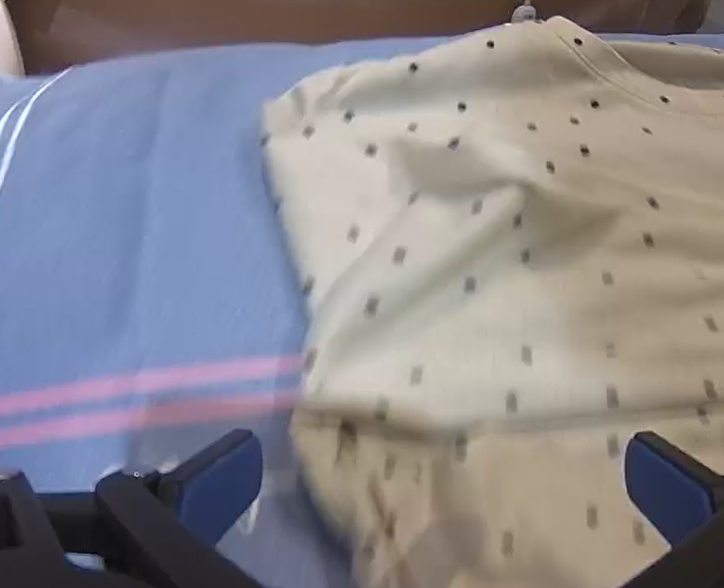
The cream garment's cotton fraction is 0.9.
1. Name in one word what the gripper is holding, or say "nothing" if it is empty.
Nothing
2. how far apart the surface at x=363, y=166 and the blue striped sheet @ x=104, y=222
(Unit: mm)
122 mm.
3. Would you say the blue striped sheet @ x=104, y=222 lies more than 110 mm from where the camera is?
Yes.
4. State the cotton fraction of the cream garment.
It is 0.9.
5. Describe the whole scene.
A cream garment with small dark marks lies on a blue fabric surface with pink and white stripes. Two dark gripper fingers with blue pads reach in from the bottom corners, and a brown surface is visible at the top.
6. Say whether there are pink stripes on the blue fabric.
Yes, the blue fabric has pink stripes.
